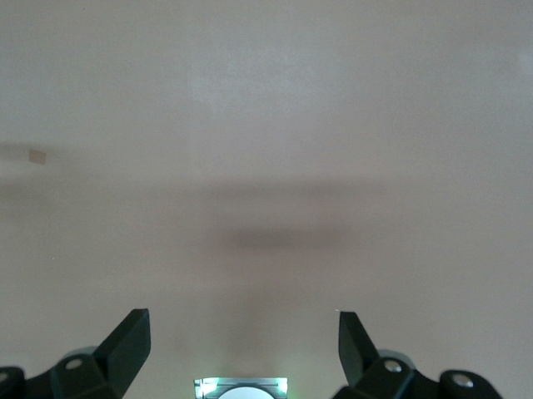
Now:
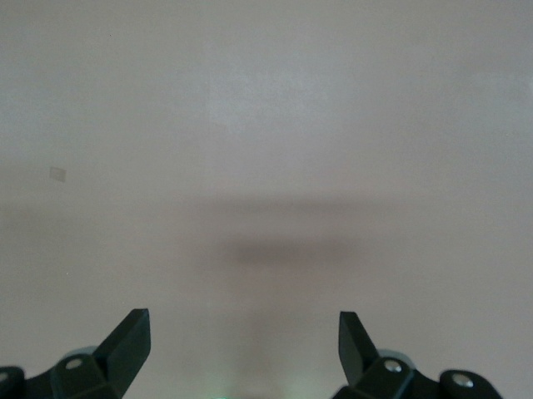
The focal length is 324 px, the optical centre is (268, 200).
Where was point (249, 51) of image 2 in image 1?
[231, 25]
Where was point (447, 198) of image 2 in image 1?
[435, 174]
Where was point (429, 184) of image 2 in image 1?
[417, 161]
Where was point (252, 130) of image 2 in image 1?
[236, 107]
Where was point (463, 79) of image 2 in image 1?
[452, 51]
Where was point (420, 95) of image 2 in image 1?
[407, 69]
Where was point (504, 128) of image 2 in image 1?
[492, 102]
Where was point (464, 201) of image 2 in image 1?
[452, 177]
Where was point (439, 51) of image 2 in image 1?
[427, 22]
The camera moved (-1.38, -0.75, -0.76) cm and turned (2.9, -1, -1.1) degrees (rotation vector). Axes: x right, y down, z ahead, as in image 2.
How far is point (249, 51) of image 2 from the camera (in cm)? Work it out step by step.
Same point in image 1: (231, 25)
Lens distortion: small
Without the rotation = (231, 25) rotated by (-2.9, 1, 1.1) degrees = (241, 45)
Shift in x = 241 - 249 = -8 px, too small to triangulate
Depth by eye: about 53.9 cm
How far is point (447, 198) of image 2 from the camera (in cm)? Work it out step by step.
Same point in image 1: (435, 174)
Lens distortion: small
Without the rotation = (435, 174) rotated by (-2.9, 1, 1.1) degrees = (442, 194)
Shift in x = 442 - 447 = -5 px, too small to triangulate
Depth by eye: about 57.9 cm
